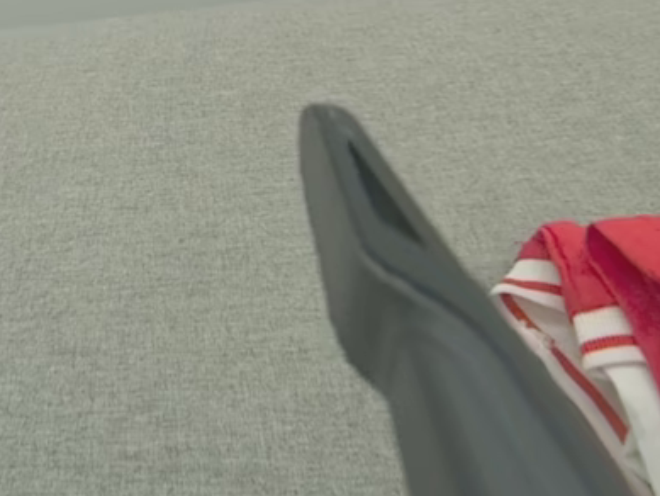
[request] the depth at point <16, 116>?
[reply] approx. 0.375 m
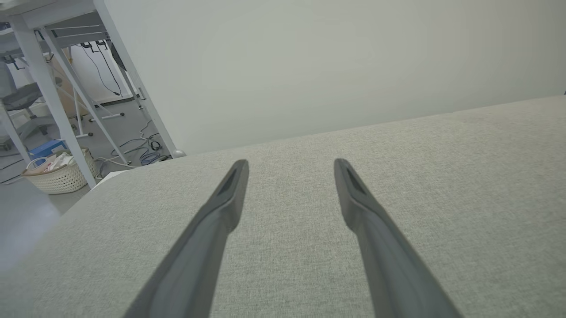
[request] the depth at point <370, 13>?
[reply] approx. 0.470 m
